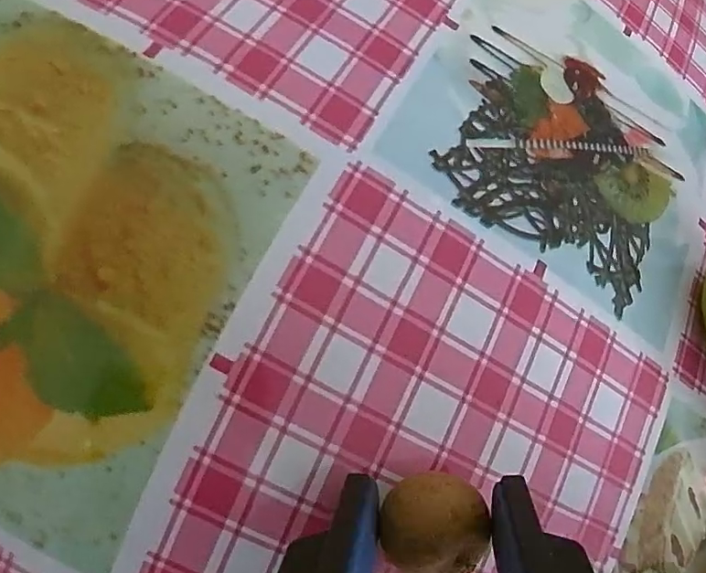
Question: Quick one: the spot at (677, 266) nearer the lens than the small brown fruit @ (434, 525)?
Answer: No.

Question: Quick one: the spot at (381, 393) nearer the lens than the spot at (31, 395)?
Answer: No.

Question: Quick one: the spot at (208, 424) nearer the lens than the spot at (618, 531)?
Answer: Yes.

